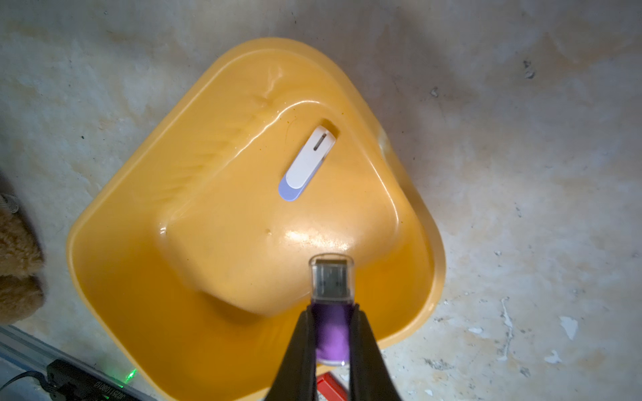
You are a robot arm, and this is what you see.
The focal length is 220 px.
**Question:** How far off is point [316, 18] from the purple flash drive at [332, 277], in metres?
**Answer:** 0.157 m.

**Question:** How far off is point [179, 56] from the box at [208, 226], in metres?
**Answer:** 0.130 m.

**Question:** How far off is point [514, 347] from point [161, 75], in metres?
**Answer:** 0.351 m.

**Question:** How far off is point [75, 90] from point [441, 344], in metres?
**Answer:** 0.385 m.

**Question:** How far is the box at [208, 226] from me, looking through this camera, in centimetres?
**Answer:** 20.4 cm.

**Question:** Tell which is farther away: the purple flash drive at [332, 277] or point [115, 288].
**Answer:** Point [115, 288].

